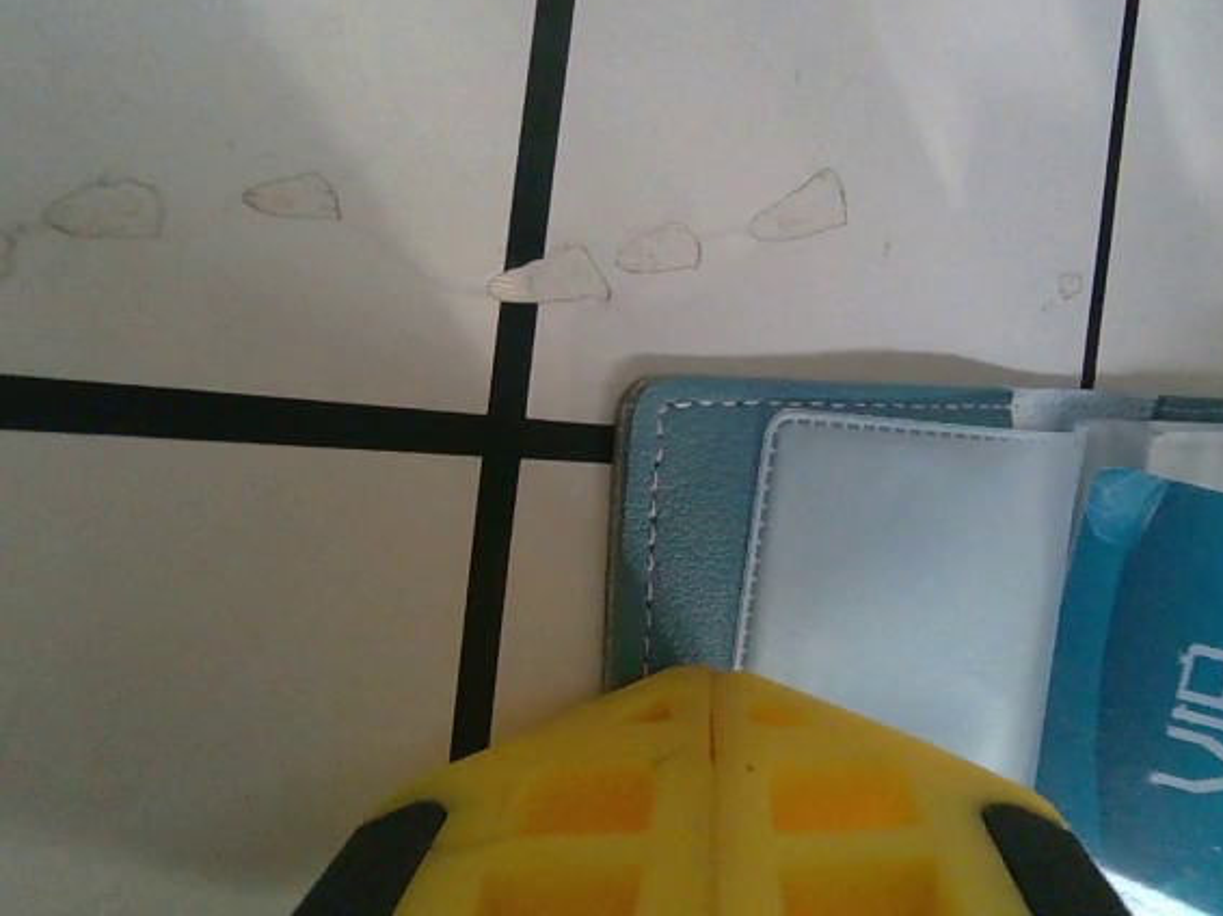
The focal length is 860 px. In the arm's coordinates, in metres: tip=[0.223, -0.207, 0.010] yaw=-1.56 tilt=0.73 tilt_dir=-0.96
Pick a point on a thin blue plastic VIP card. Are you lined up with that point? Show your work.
Thin blue plastic VIP card: at (1211, 679)
Going straight down, the gripper lands at: (681, 702)
Gap right in the image: about 0.072 m
Gap up in the image: about -0.007 m (measured parallel to the ground, though from here the point appears above the landing spot)
Image right, in the arm's axes = (cos(yaw), sin(yaw)) = (cos(-1.56), sin(-1.56)) = (0.011, -1.000)
Image up, in the arm's axes = (-sin(yaw), cos(yaw)) = (1.000, 0.011)
Move = gap right * image right + gap up * image up = 0.072 * (0.011, -1.000) + (-0.007) * (1.000, 0.011) = (-0.006, -0.072) m
New position = tip + move = (0.223, -0.207) + (-0.006, -0.072) = (0.217, -0.279) m
Length of the move = sqrt((-0.006)^2 + (-0.072)^2) = 0.072 m
Lined up (within 0.02 m)? 0.072 >= 0.02, so no
